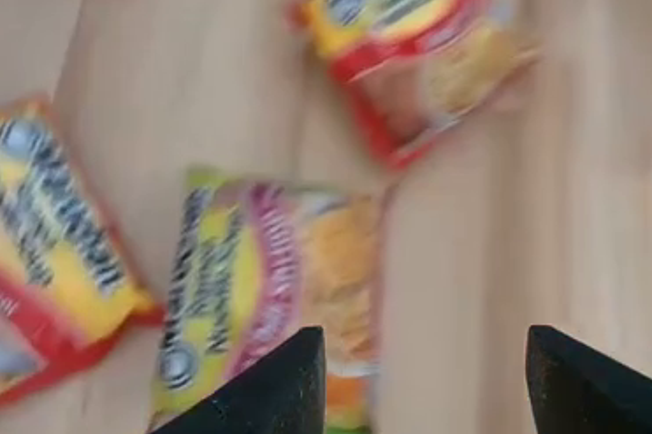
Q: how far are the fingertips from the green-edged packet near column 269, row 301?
6.4 inches
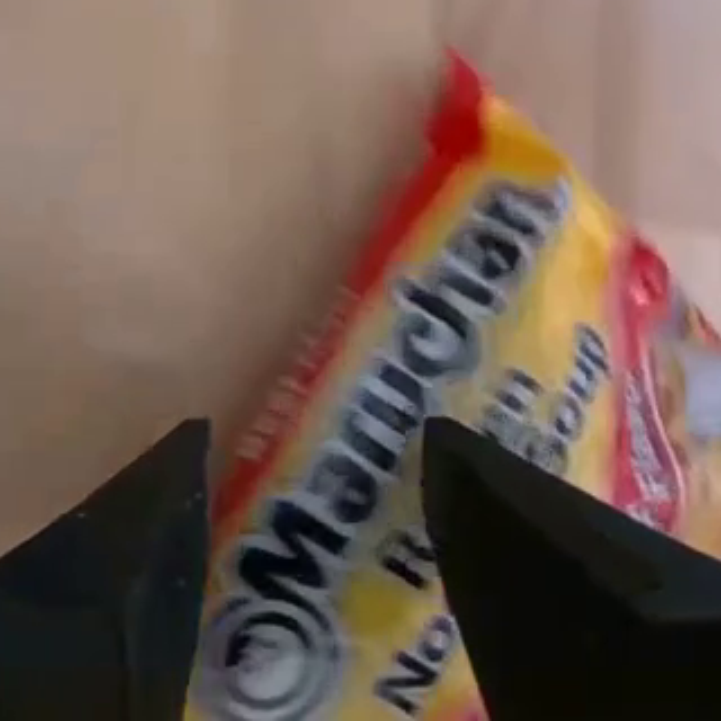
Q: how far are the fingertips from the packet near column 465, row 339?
1.1 inches
